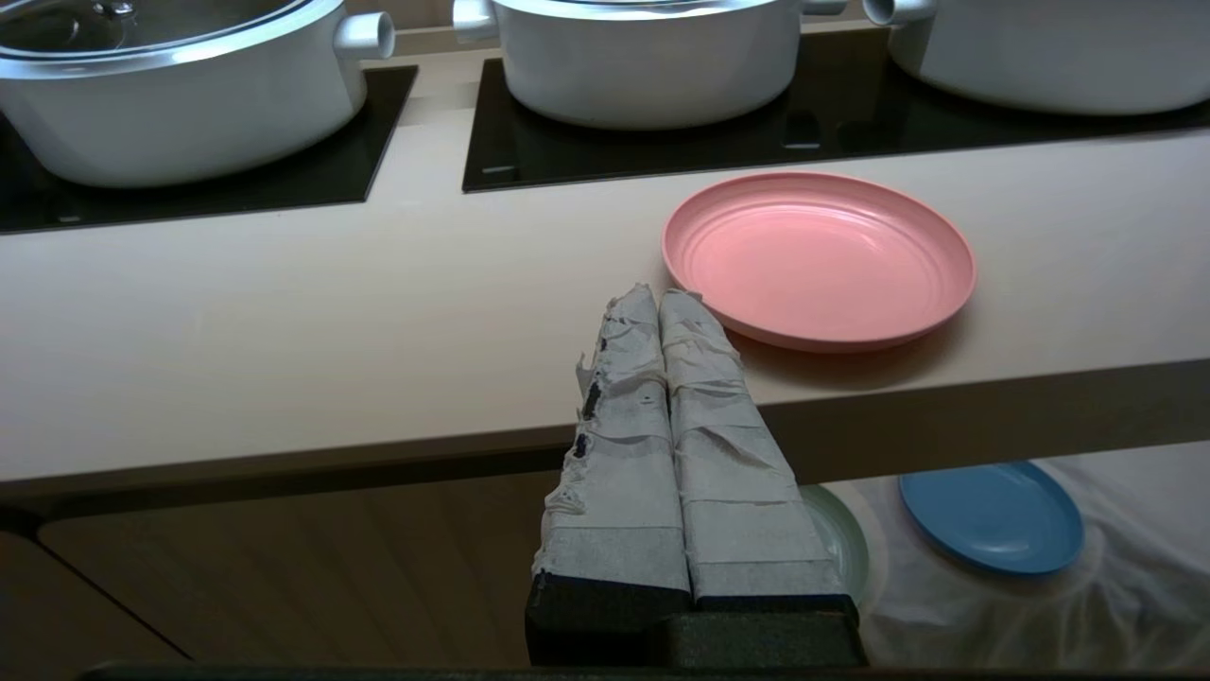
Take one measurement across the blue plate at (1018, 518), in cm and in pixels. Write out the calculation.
Real span: about 18.4 cm
Endpoints: (922, 528), (1080, 513)
Span in pixels = sqrt((1080 - 922)^2 + (528 - 513)^2) = 159 px
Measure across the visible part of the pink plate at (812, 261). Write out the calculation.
Real span: about 19.0 cm
Endpoints: (663, 252), (975, 272)
Span in pixels = sqrt((975 - 663)^2 + (272 - 252)^2) = 313 px
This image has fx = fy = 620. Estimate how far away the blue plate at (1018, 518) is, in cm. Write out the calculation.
Distance from the camera = focal length * real span / span in pixels = 620 * 18.4 / 159 = 71.7 cm
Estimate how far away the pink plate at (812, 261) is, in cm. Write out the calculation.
Distance from the camera = focal length * real span / span in pixels = 620 * 19.0 / 313 = 37.6 cm
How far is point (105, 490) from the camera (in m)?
0.335
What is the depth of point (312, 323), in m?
0.409
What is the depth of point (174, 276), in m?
0.461
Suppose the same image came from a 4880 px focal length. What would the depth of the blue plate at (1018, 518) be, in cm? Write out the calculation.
Distance from the camera = focal length * real span / span in pixels = 4880 * 18.4 / 159 = 564.7 cm
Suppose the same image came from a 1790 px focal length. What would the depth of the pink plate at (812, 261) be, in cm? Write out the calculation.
Distance from the camera = focal length * real span / span in pixels = 1790 * 19.0 / 313 = 108.7 cm
